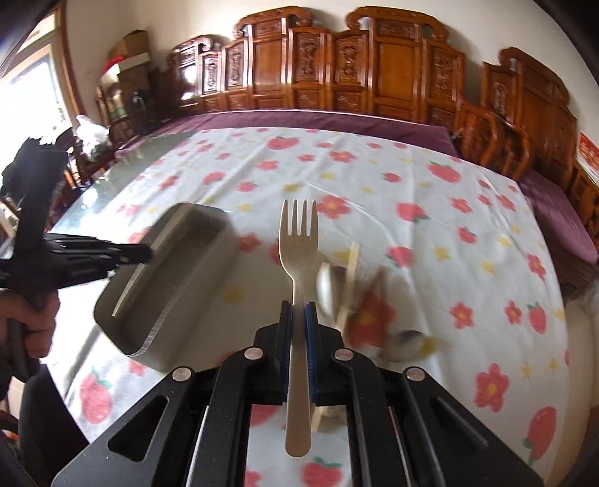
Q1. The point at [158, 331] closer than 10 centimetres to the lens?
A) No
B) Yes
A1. A

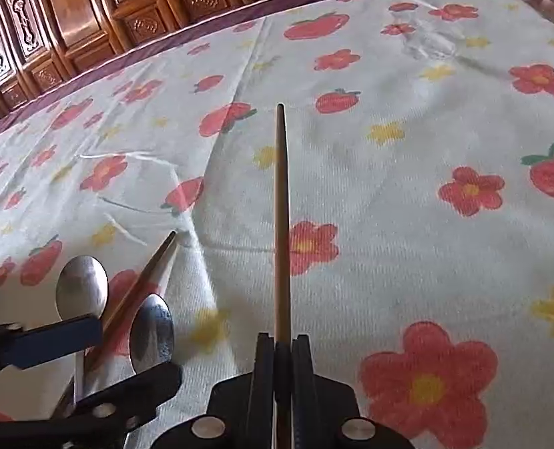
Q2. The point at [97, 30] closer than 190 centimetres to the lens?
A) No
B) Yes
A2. B

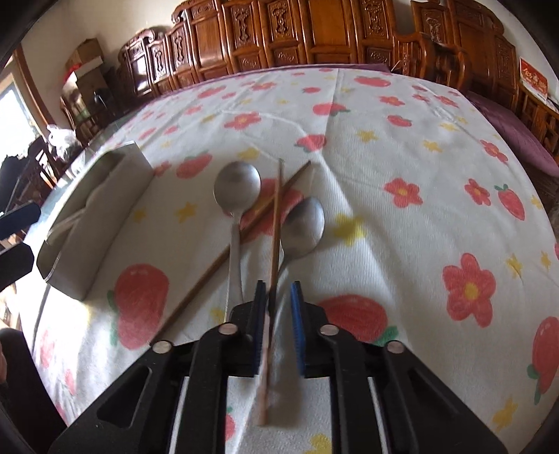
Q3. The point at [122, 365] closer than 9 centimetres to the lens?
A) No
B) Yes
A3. A

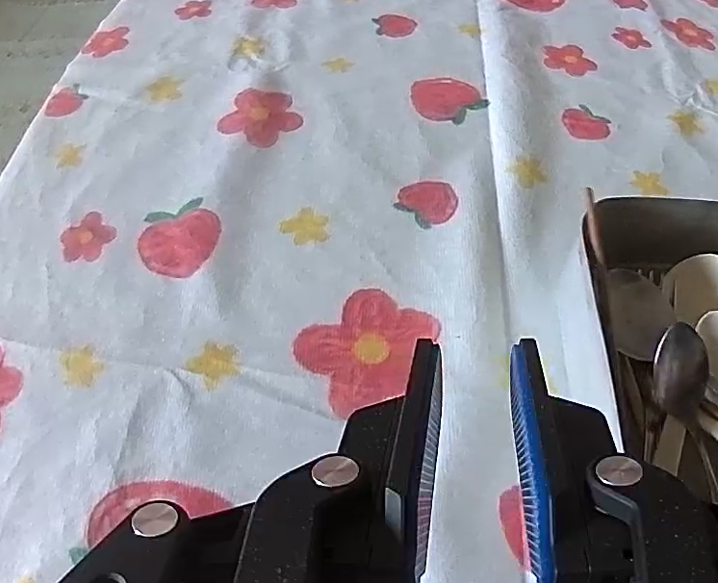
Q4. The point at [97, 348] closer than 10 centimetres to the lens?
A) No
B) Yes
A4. A

